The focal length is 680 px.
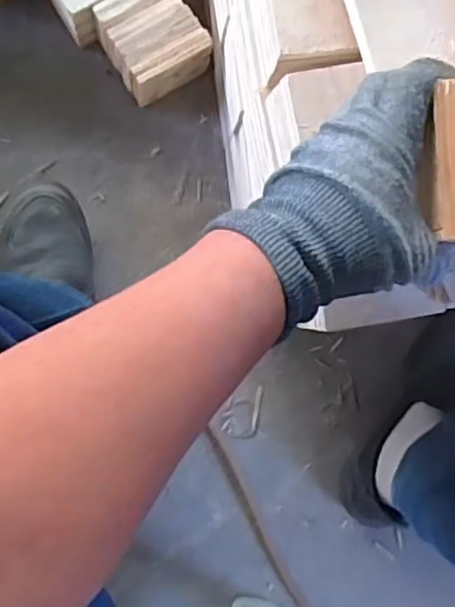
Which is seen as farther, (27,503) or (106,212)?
(106,212)

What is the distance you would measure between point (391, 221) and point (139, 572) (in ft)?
1.78

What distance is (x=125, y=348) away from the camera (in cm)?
27.3

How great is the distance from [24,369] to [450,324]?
23.88 inches

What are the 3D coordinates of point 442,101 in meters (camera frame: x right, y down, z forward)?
(0.122, -0.114, 0.372)

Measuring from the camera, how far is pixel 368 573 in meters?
0.80

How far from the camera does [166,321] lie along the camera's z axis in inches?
11.47

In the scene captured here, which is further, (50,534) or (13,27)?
(13,27)

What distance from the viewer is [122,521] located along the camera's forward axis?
0.27 m

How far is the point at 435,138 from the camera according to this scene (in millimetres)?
375

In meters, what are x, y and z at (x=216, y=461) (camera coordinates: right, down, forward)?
(-0.012, 0.171, 0.768)

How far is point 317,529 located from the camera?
789 mm

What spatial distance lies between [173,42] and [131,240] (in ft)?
0.72

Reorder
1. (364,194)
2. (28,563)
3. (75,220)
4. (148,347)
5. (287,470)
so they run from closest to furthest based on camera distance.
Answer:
(28,563), (148,347), (364,194), (75,220), (287,470)

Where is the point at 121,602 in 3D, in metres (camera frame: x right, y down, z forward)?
(-0.110, 0.308, 0.739)

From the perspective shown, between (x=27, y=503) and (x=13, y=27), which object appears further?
(x=13, y=27)

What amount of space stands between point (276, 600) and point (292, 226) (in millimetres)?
570

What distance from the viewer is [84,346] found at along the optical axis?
27.1cm

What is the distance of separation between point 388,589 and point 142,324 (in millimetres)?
635

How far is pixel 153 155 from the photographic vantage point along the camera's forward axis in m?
0.76

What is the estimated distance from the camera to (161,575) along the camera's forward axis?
29.89 inches

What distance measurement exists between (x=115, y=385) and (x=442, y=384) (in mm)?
570

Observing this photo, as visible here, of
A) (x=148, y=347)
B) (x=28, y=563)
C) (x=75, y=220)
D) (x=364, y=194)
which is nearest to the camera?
(x=28, y=563)
